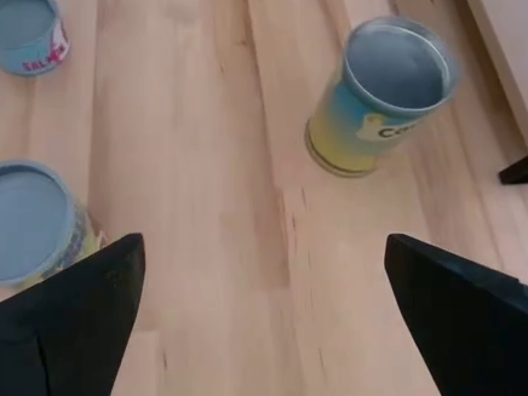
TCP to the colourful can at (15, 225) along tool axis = 80 mm.
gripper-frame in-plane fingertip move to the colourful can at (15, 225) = 122 mm left and 35 mm down.
